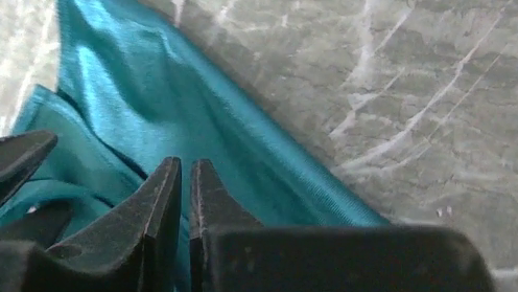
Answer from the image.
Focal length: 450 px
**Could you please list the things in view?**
A cloth, a marbled surface and black gripper fingers.

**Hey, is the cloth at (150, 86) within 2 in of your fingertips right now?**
Nope.

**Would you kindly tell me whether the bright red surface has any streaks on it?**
The surface is actually grey, with pale streaks.

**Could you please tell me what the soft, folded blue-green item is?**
It's a piece of cloth.

